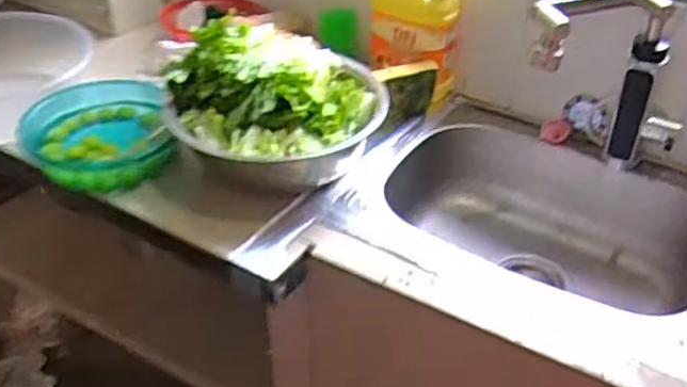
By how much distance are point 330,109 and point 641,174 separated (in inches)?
20.40

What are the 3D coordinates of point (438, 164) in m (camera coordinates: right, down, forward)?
(0.172, -0.052, 1.217)

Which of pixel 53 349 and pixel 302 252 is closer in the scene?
pixel 302 252

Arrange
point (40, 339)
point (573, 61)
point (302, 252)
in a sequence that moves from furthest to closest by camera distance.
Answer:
point (40, 339)
point (573, 61)
point (302, 252)

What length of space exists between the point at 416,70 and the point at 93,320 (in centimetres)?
98.9

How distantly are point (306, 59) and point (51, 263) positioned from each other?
974mm

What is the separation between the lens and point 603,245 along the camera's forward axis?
3.662 feet

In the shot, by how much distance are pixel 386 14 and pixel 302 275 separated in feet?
1.59

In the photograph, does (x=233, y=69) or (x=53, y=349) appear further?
(x=53, y=349)

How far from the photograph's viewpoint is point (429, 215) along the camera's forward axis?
1.22 meters

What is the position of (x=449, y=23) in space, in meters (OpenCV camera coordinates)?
(0.174, -0.277, 1.102)

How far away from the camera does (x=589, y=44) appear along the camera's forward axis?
3.497 ft

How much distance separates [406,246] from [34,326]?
1.26 meters

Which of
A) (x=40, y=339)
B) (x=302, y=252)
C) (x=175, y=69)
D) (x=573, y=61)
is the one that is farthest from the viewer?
(x=40, y=339)

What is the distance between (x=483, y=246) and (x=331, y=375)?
365 mm

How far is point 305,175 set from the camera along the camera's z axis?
1002 millimetres

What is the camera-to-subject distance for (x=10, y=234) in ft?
5.78

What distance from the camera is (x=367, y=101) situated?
1.02 metres

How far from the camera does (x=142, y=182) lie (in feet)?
3.39

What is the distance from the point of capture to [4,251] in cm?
176.1

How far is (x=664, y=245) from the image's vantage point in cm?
105.1

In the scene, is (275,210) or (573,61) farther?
(573,61)

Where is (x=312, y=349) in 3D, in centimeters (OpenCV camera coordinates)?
(-4.5, 23.0, 101.6)
